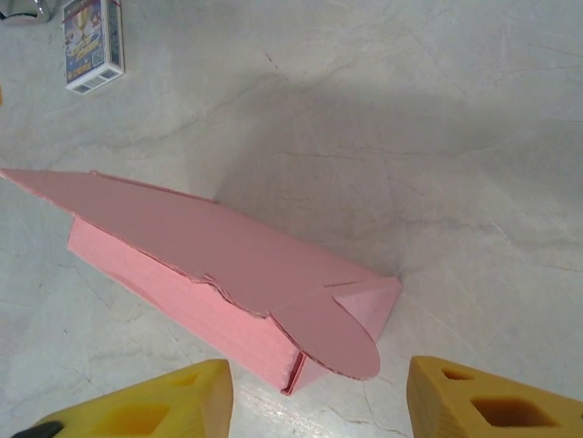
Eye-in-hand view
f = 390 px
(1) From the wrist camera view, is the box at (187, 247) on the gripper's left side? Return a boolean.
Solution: True
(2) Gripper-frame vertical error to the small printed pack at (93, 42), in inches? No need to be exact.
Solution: Up 3in.
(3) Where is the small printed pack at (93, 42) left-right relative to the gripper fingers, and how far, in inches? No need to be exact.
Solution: Left 8in.
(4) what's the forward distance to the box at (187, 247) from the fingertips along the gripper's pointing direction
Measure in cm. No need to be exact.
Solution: 6cm.
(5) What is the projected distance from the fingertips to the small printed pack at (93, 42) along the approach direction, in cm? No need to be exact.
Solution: 32cm.
